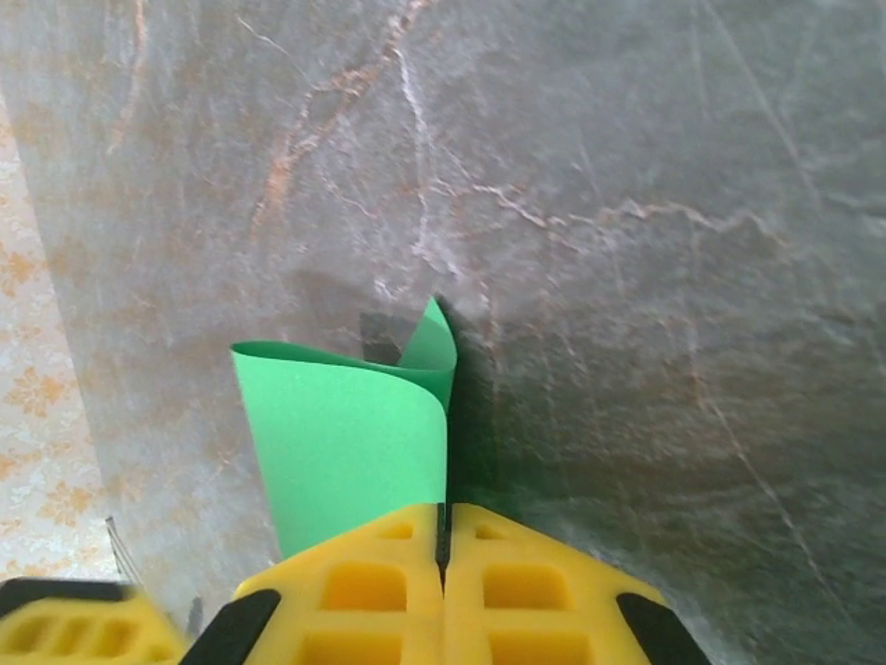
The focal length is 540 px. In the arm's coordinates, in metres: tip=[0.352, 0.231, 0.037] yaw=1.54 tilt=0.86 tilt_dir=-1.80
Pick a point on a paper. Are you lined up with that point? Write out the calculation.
Paper: pixel (355, 437)
Spot straight below the gripper: (523, 489)
Error right in the image: about -0.036 m
Error up in the image: about 0.002 m
Image right, in the arm's axes = (cos(yaw), sin(yaw)) = (cos(1.54), sin(1.54)) = (0.031, 1.000)
Image up, in the arm's axes = (-sin(yaw), cos(yaw)) = (-1.000, 0.031)
Move = error right * image right + error up * image up = -0.036 * (0.031, 1.000) + 0.002 * (-1.000, 0.031) = (-0.003, -0.036) m
Target = tip + move = (0.352, 0.231) + (-0.003, -0.036) = (0.349, 0.195) m
Length of the move = sqrt((-0.003)^2 + (-0.036)^2) = 0.036 m
Lined up (within 0.02 m)? 0.036 >= 0.02, so no
